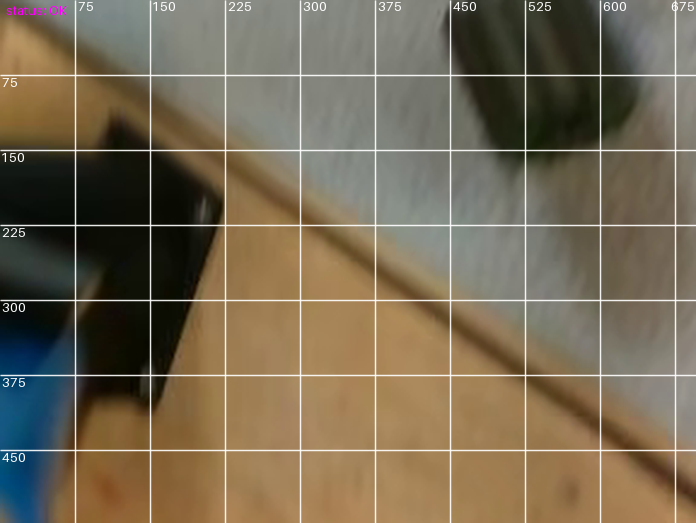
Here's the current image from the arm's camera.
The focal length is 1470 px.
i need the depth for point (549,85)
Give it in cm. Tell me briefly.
36.9 centimeters.

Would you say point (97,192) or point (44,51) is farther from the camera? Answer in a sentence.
Point (44,51) is deeper.

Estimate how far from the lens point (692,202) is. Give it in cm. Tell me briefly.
About 37.5 centimeters from the camera.

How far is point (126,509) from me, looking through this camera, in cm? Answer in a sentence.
It's roughly 55.1 centimeters from the lens.

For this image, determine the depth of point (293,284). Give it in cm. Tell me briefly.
About 48.6 centimeters.

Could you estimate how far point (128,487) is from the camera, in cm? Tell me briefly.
Roughly 55.0 centimeters.

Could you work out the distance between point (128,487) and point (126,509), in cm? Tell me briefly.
approx 0.8 centimeters

